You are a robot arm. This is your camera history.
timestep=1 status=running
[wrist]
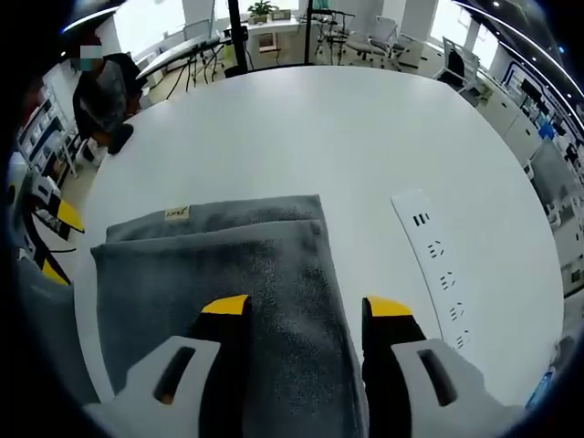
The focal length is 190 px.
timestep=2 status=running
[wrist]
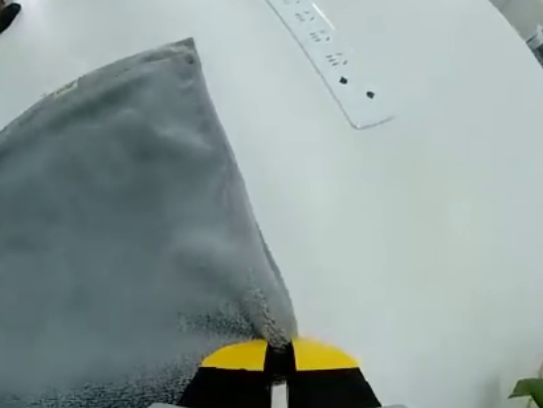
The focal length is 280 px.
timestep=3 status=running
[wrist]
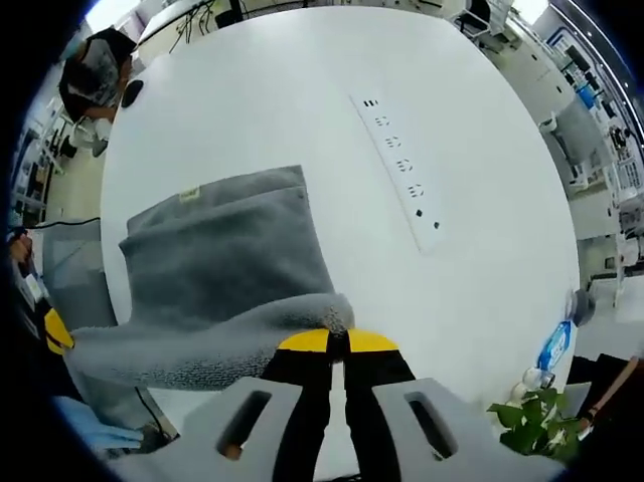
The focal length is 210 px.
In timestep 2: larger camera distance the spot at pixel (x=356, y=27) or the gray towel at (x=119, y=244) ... the spot at pixel (x=356, y=27)
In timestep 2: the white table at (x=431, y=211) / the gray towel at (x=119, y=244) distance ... 306mm
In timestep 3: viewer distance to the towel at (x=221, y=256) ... 246mm
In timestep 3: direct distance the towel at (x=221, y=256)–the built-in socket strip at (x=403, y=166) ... 283mm
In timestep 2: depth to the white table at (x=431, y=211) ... 252mm
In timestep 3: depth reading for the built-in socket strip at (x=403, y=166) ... 293mm
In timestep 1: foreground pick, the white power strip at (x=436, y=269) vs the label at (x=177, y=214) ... the white power strip
